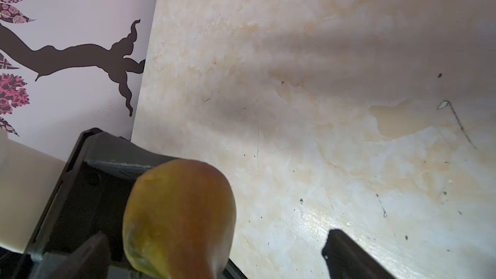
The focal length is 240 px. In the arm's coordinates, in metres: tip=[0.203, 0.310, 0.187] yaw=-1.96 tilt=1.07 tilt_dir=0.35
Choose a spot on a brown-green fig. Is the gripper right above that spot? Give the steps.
Brown-green fig: pixel (180, 225)
Spot straight below the gripper: (379, 209)
Offset right in the image ≈ -0.012 m
Offset up in the image ≈ 0.006 m (as if seen from straight overhead; perspective puts the point's pixel below the landing spot)
Image right, in the arm's axes = (cos(yaw), sin(yaw)) = (cos(-1.96), sin(-1.96)) = (-0.379, -0.925)
Image up, in the arm's axes = (-sin(yaw), cos(yaw)) = (0.925, -0.379)
Move = offset right · image right + offset up · image up = -0.012 · (-0.379, -0.925) + 0.006 · (0.925, -0.379) = (0.010, 0.009) m
Goal = tip + move = (0.203, 0.310) + (0.010, 0.009) = (0.213, 0.319) m
Length of the move = √(0.010² + 0.009²) = 0.013 m
Lined up (within 0.02 m)? 0.013 < 0.02, so yes
